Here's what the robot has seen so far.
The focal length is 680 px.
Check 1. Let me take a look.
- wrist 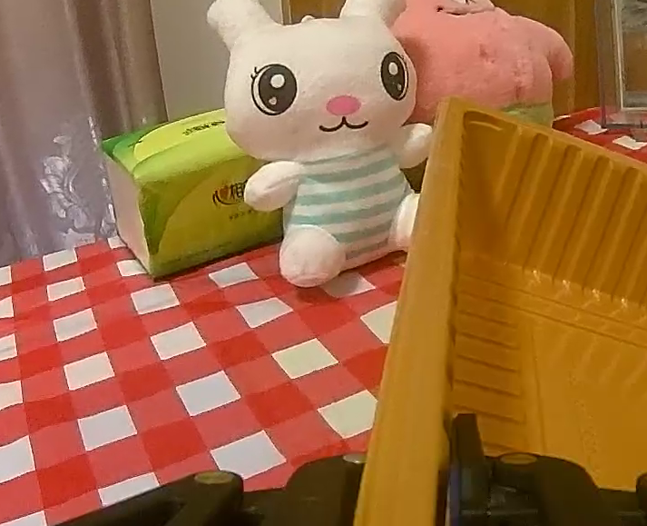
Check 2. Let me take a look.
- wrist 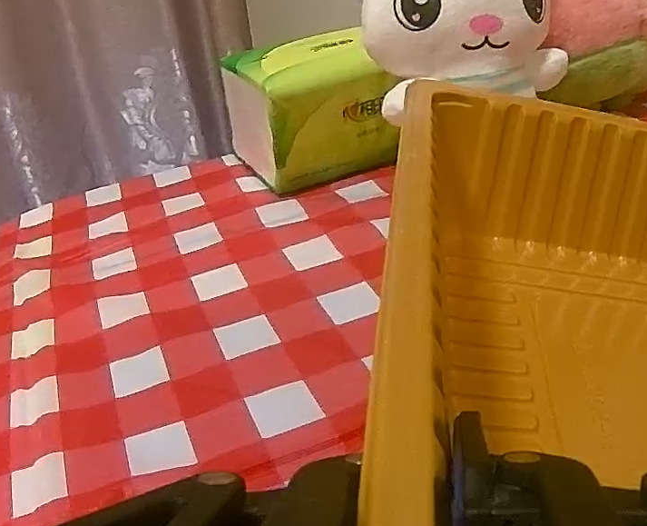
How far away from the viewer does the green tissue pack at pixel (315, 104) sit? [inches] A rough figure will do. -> Approximately 17 inches.
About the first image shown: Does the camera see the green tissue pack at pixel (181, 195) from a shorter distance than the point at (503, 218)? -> No.
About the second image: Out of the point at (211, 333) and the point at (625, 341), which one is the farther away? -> The point at (211, 333).
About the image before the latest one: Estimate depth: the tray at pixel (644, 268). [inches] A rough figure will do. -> Approximately 12 inches.
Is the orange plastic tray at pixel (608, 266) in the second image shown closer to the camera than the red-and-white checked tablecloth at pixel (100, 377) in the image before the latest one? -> Yes.
